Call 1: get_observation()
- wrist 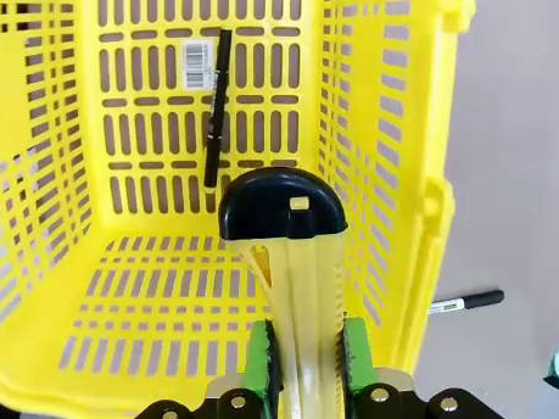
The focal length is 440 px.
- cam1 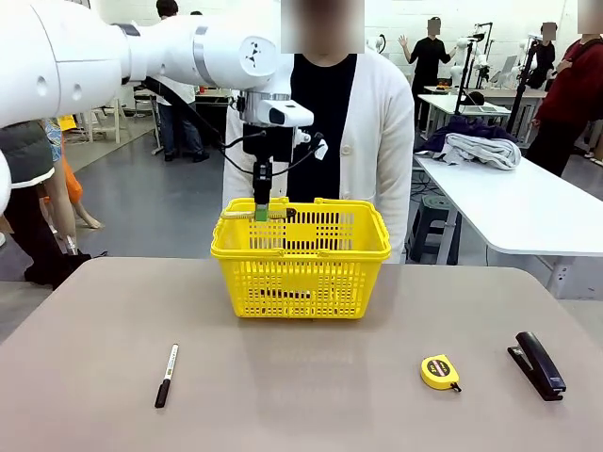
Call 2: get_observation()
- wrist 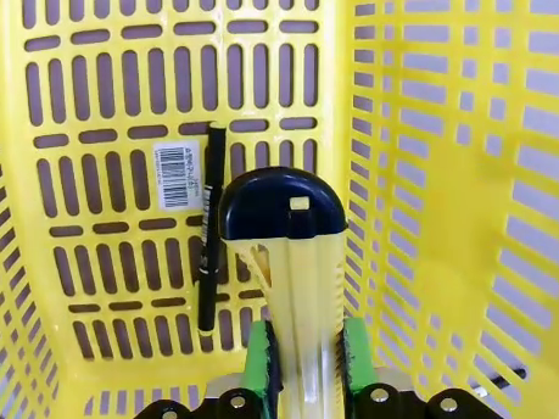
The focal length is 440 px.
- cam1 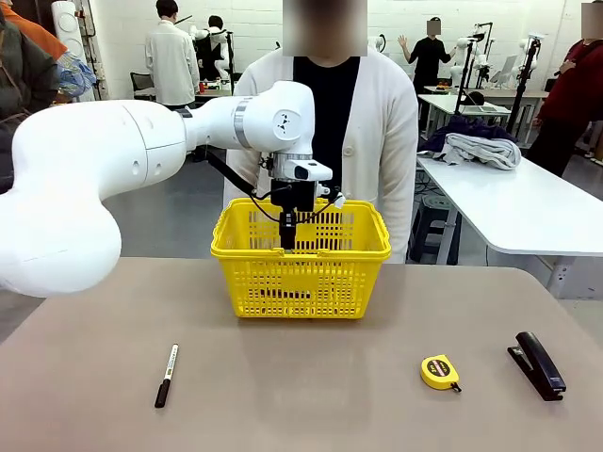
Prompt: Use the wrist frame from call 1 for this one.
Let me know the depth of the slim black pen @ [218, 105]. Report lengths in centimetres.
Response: 33 cm

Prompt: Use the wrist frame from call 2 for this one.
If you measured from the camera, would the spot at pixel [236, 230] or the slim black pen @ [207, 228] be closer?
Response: The spot at pixel [236, 230]

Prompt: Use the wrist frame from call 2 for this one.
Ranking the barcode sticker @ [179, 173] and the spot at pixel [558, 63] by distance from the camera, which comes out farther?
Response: The barcode sticker @ [179, 173]

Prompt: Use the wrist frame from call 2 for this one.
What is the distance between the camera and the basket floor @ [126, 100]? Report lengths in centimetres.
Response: 22 cm

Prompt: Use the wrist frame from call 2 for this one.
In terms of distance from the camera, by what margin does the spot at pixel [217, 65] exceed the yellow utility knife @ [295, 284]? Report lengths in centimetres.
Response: 10 cm

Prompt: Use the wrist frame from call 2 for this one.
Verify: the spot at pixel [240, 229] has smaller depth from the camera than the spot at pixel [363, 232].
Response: Yes

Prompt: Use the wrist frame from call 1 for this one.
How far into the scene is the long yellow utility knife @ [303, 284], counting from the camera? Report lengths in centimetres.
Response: 13 cm

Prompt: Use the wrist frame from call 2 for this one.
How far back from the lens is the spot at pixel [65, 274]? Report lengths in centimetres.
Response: 25 cm

